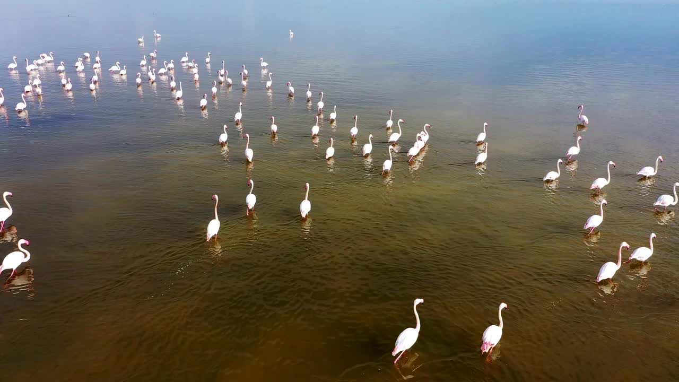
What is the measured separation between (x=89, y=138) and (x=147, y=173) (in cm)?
939

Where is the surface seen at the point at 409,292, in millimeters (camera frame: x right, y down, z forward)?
(2910, 4184, 18953)

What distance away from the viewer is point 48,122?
128ft

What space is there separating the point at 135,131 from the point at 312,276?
25.1 m

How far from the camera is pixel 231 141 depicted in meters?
36.3

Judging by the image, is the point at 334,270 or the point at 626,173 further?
the point at 626,173

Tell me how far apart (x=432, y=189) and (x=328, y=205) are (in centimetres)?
689

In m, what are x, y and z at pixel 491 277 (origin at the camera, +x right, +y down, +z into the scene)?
(6.62, 3.75, 19.94)

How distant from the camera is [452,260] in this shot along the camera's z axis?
2114 cm

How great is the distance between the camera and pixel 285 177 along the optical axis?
98.2 feet

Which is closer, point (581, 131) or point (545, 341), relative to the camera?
point (545, 341)

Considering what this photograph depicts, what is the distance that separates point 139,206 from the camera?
83.3 feet

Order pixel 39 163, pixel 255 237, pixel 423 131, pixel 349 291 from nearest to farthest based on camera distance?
pixel 349 291 → pixel 255 237 → pixel 39 163 → pixel 423 131

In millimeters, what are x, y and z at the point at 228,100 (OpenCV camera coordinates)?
(-11881, -9669, 48938)

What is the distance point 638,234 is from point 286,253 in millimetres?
18085

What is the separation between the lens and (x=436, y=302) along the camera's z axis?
60.3 ft

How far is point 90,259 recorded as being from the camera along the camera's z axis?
20.3 meters

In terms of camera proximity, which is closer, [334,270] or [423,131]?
[334,270]

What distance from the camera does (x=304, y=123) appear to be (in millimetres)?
41750

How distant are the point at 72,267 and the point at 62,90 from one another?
38.1 m

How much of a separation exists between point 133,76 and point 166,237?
43.0 meters

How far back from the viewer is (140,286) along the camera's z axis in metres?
18.7

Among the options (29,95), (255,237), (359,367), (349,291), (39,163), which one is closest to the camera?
(359,367)
